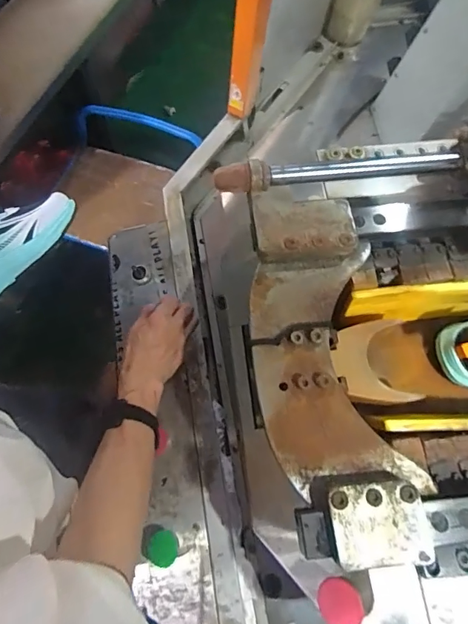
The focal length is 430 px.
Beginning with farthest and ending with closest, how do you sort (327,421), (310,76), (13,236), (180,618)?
(310,76), (180,618), (327,421), (13,236)

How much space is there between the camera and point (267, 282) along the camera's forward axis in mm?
483

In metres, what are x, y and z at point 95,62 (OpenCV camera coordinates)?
(-0.480, -0.870, 1.340)

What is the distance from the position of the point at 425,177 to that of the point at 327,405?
1.070ft

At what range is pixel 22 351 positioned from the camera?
4.605ft

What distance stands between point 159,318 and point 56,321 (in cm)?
98.8

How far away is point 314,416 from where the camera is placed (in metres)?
0.448

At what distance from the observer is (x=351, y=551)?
15.96 inches

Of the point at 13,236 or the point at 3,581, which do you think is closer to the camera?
the point at 3,581

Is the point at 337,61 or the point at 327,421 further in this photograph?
the point at 337,61

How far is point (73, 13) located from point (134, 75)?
96.3 centimetres

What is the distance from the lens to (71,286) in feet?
4.781

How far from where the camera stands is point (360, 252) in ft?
1.626

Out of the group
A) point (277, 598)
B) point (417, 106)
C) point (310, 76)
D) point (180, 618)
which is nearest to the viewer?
point (180, 618)

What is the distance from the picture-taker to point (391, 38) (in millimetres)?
950

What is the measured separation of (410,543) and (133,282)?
470mm

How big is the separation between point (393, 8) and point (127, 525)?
1.145 m

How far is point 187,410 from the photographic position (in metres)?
0.632

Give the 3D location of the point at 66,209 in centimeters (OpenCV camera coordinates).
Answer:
(-17.8, -11.1, 43.2)

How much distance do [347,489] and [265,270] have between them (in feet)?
0.720

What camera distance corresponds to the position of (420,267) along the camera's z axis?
1.745 feet

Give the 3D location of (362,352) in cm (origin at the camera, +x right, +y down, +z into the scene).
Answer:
(14.3, 3.8, 51.9)

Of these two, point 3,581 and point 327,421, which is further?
point 327,421
